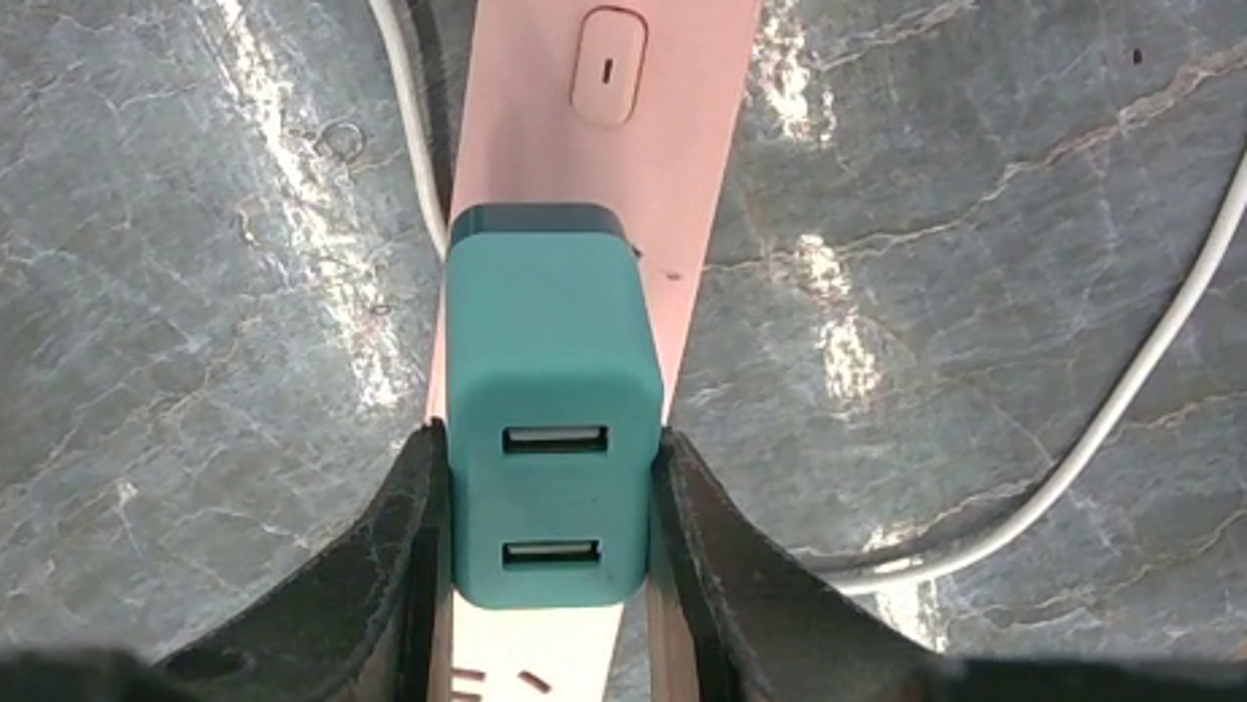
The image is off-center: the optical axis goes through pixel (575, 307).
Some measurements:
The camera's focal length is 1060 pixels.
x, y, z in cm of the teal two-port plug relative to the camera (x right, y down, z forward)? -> -0.2, 1.3, 12.4
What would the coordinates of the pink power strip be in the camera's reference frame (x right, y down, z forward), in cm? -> 0.9, -4.6, 16.5
